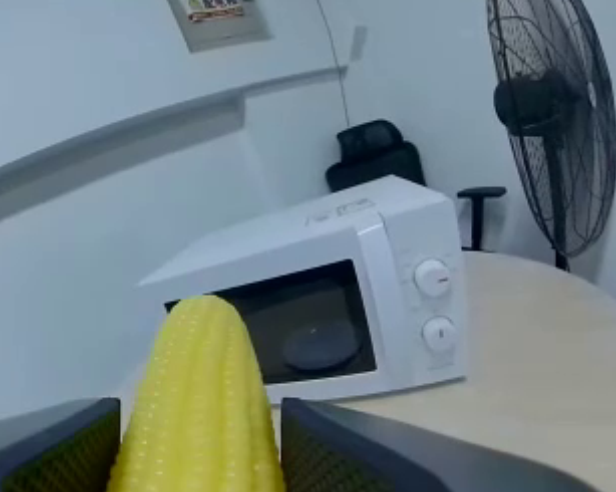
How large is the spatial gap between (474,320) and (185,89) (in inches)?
47.83

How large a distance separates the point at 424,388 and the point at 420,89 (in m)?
1.42

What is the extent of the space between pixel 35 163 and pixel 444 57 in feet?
5.95

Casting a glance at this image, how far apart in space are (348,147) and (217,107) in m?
0.65

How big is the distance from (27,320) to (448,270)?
1386mm

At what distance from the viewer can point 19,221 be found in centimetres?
83.0

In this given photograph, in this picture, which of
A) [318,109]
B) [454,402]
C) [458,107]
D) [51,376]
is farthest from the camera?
[318,109]

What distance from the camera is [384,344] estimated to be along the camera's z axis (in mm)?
384

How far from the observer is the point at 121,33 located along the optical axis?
36.16 inches

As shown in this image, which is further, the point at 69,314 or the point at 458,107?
the point at 458,107

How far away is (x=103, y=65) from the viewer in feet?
2.91

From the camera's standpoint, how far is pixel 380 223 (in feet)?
1.15

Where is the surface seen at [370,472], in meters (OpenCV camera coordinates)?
(0.016, 0.047, 0.058)

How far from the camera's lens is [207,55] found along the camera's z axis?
1.14 metres

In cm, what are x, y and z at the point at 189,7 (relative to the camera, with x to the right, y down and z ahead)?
(-44.9, -109.1, 109.9)

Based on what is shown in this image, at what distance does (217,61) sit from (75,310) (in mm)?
1242

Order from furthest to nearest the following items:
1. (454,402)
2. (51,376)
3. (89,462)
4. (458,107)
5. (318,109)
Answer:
(318,109) > (458,107) > (51,376) > (454,402) > (89,462)

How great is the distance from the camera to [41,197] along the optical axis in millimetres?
882

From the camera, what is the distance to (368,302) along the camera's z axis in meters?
0.38

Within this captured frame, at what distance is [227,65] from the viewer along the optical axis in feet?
3.92

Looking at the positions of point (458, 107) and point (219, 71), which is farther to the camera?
point (458, 107)

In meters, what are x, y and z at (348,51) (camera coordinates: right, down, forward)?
(0.265, -1.027, 1.537)

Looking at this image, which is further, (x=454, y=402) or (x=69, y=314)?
(x=69, y=314)
